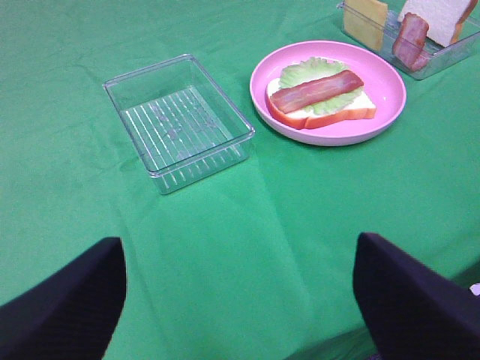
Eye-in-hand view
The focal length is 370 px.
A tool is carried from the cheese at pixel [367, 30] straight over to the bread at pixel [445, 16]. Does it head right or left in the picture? Right
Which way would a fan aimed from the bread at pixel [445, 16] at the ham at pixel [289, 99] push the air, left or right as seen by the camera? Left
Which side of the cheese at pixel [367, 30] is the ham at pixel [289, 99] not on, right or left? Right
